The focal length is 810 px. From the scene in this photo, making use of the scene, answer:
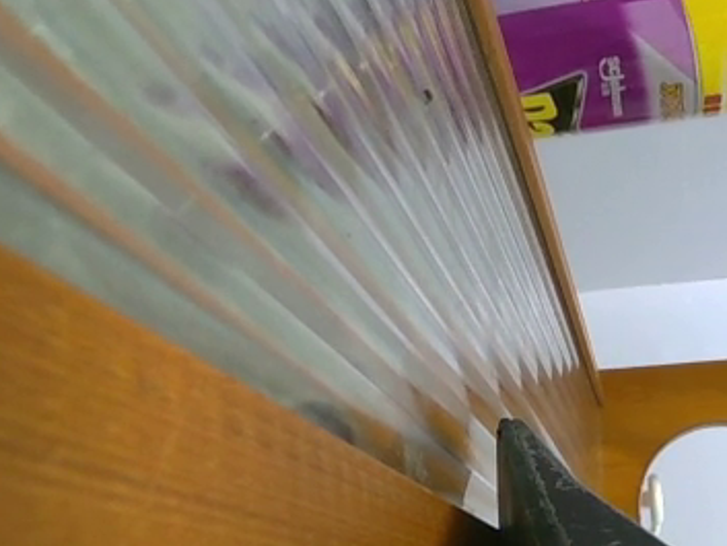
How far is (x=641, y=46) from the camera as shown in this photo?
0.282m

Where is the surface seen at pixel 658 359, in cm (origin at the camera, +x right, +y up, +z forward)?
(28.0, -8.2, 73.8)

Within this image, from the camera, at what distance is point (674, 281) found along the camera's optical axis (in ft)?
2.506

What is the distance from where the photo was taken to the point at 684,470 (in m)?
0.691

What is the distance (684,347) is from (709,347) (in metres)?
0.023

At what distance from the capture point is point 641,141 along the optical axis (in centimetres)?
57.2

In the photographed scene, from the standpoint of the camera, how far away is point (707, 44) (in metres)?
0.277

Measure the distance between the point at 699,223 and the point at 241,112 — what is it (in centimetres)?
64.7

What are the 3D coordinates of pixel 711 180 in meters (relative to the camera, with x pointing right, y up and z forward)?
(0.271, 0.073, 0.605)

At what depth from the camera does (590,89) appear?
295 millimetres

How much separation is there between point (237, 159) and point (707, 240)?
0.679 metres

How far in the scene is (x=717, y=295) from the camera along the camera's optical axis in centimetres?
74.1

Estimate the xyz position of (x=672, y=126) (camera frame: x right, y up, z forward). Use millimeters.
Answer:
(216, 103, 549)

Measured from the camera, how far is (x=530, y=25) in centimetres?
29.4

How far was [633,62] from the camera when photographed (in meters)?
0.285
